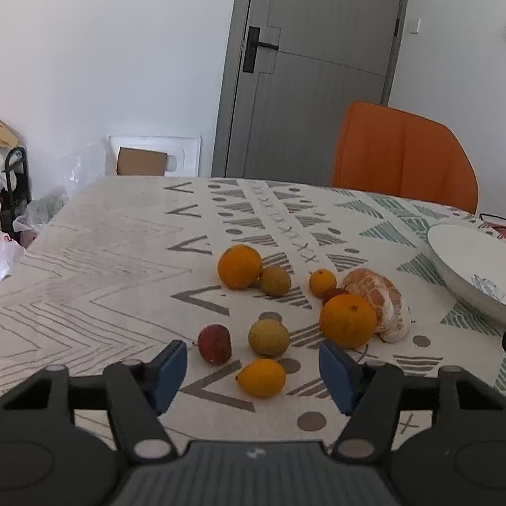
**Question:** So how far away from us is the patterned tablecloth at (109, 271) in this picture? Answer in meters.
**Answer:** about 0.286 m

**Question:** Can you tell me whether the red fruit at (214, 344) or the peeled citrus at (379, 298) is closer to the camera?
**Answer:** the red fruit

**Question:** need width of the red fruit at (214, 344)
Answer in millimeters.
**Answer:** about 22 mm

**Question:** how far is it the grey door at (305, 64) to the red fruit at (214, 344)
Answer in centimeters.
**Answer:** about 167.2 cm

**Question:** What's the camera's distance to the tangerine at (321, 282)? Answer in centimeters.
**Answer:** about 29.7 cm

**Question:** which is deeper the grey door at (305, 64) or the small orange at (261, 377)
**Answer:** the grey door

